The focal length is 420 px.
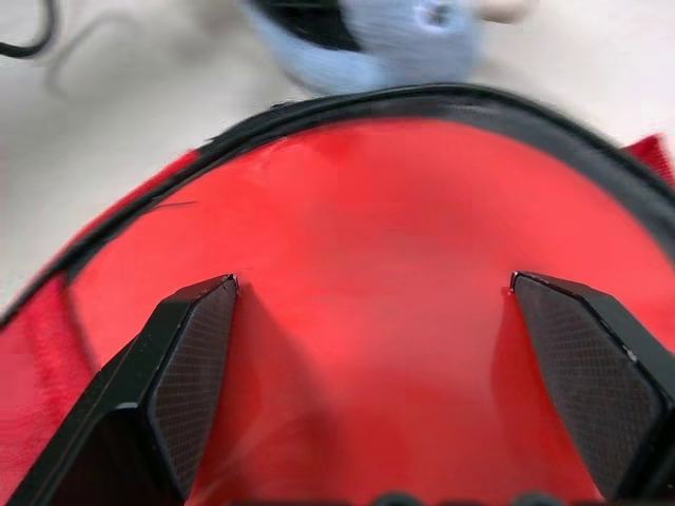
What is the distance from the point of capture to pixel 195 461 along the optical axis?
0.240 feet

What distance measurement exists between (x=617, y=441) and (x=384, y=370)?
0.045m

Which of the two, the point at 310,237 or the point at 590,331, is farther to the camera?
the point at 310,237

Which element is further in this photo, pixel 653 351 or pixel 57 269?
pixel 57 269

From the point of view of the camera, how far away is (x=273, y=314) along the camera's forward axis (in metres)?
0.103

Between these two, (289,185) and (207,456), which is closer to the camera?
(207,456)

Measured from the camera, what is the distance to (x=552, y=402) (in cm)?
8.4

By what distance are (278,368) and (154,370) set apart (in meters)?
0.038

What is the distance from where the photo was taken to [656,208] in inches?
4.47

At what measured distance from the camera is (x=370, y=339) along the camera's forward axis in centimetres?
9.8

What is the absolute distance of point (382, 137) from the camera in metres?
0.119

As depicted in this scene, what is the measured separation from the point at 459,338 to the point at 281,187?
6.3cm

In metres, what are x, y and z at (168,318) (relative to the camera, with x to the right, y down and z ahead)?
(-0.029, 0.012, 0.073)

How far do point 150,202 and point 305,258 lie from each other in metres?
0.047

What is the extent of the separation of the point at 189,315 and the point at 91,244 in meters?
0.055

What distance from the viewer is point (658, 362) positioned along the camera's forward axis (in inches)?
2.43

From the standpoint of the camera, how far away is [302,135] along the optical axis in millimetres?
123

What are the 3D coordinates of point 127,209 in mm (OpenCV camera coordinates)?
(-57, -12, 115)

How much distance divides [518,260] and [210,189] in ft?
0.279

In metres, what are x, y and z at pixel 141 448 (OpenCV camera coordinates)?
(-0.028, 0.029, 0.061)

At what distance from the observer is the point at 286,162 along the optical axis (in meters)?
0.121
